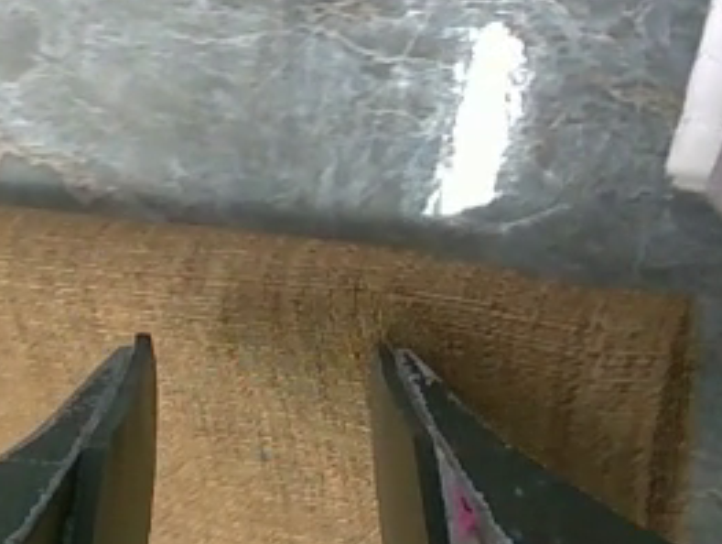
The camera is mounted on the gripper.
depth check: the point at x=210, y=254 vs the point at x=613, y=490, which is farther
the point at x=210, y=254
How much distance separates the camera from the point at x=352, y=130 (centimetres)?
about 16.2 centimetres
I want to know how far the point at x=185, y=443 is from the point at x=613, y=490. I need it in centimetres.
about 7.2 centimetres
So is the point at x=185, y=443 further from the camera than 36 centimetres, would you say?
no
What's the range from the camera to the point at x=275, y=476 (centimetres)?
about 17.6 centimetres
